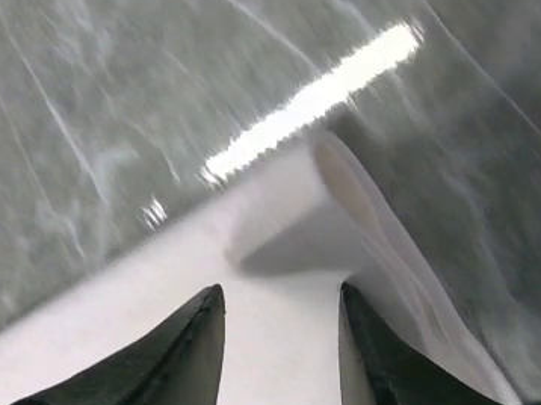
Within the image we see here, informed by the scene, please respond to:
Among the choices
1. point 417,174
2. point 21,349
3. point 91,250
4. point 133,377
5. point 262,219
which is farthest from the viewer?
point 21,349

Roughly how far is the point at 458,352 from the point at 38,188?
13.7 cm

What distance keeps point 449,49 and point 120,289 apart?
12.9 centimetres

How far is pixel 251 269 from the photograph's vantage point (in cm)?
16.3

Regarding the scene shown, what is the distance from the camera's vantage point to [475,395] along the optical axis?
0.08 m

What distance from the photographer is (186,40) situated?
144 millimetres

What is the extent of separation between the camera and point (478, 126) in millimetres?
119

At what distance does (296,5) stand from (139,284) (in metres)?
0.10

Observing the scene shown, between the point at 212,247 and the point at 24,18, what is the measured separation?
0.262ft

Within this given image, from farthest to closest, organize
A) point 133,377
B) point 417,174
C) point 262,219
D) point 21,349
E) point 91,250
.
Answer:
point 21,349 > point 91,250 > point 262,219 > point 417,174 > point 133,377

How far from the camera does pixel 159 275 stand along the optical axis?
0.599 feet

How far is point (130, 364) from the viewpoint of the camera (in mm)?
95

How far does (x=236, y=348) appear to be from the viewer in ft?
0.59

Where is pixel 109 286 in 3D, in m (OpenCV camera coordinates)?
(-0.053, 0.028, 0.197)

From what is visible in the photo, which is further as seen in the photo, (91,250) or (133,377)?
(91,250)

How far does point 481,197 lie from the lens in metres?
0.12

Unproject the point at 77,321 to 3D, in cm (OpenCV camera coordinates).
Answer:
(-6.9, 4.3, 21.4)

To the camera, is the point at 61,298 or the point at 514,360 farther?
the point at 61,298

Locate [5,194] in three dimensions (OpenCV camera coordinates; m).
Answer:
(-0.089, -0.003, 0.203)

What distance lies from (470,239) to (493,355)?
32 millimetres

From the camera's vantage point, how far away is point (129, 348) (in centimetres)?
10.3

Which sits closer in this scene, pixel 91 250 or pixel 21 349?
pixel 91 250

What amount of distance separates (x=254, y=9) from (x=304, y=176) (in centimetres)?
3.9
